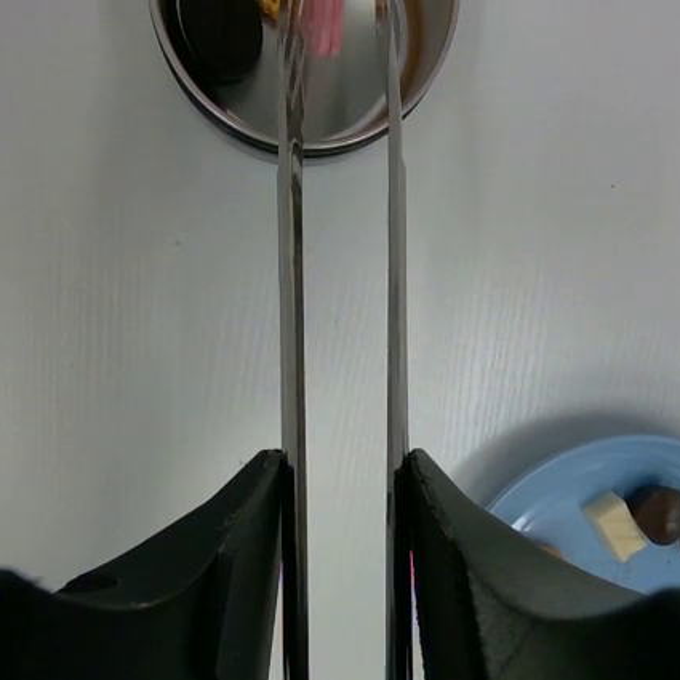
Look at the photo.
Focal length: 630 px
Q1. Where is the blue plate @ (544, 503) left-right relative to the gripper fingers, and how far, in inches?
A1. 4.5 inches to the right to line up with the blue plate @ (544, 503).

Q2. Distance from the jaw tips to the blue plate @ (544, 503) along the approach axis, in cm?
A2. Around 9.6 centimetres to go.

